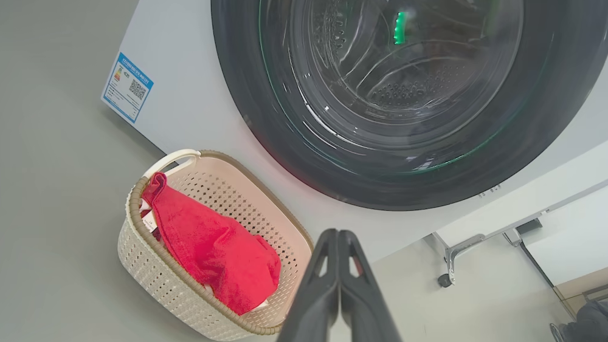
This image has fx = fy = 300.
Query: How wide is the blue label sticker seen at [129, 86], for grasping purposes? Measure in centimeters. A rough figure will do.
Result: Close to 7 cm.
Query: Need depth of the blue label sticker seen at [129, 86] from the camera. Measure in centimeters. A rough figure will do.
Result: I'd estimate 50 cm.
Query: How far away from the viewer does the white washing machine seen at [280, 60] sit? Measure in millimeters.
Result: That's 437 mm.
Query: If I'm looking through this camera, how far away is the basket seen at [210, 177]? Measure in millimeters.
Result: 537 mm from the camera.
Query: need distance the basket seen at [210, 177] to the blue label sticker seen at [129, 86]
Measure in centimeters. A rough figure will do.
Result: I get 21 cm.
